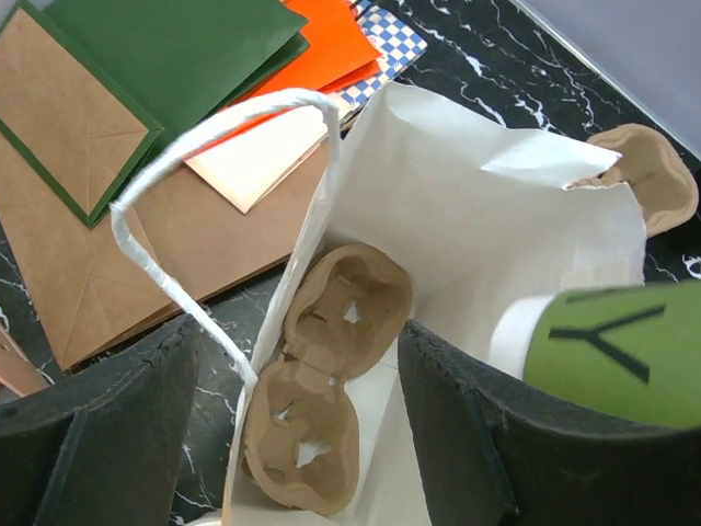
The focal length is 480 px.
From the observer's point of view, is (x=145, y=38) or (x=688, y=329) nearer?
(x=688, y=329)

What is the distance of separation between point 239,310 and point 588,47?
547 mm

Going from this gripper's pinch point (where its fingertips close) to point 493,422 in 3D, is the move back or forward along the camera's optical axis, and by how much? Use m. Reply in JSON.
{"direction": "back", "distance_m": 0.071}

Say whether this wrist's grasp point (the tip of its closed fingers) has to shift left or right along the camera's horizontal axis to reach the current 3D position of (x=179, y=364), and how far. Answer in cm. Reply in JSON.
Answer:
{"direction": "left", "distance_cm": 2.8}

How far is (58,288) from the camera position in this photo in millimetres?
374

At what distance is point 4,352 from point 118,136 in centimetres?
19.4

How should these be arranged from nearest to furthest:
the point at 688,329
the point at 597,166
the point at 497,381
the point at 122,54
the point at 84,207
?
the point at 497,381 < the point at 688,329 < the point at 597,166 < the point at 84,207 < the point at 122,54

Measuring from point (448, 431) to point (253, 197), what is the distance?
0.345 metres

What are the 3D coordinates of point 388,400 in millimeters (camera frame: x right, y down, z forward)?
(32, 122, 423)

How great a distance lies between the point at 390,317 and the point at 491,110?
0.989 ft

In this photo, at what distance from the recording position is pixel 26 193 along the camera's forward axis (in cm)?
39.5

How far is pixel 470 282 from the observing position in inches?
12.76

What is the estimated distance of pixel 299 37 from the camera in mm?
445

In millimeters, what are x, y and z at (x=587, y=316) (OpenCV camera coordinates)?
(66, 15, 140)

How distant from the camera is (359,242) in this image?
0.356 meters

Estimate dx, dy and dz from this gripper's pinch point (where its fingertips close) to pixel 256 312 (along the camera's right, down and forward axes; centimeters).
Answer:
(-7.0, 2.7, 28.3)

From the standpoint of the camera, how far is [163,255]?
0.395 meters

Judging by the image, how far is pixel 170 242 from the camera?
40.0cm

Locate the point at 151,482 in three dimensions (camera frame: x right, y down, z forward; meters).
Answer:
(-0.043, 0.048, 0.099)

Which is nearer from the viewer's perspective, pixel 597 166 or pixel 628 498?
pixel 628 498

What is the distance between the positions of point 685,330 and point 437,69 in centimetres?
49.9

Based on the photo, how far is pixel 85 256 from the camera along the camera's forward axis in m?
0.376

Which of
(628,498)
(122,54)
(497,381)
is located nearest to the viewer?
(628,498)

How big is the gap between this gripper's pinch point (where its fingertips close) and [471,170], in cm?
13.3

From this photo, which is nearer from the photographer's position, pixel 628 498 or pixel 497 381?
pixel 628 498

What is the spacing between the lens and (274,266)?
17.58 inches

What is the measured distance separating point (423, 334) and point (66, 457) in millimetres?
86
